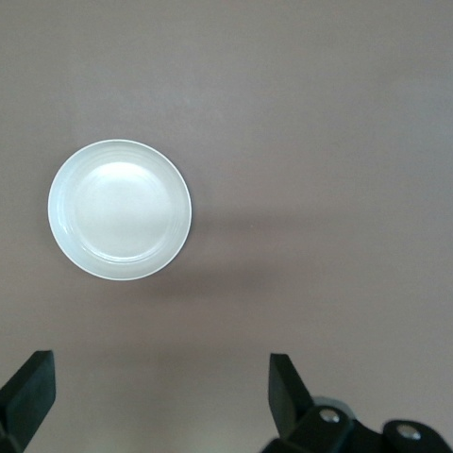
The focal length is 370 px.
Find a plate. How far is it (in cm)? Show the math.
Position in the image: (118, 197)
Edge pixels: (48, 209), (191, 209)
Span in pixels = 191 - 48 = 143 px
True span ~ 19.9 cm
Depth = focal length * true span / span in pixels = 370 * 19.9 / 143 = 51.5 cm
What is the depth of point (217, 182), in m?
0.528
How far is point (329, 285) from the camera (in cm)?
56.1
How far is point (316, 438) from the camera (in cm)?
9.5
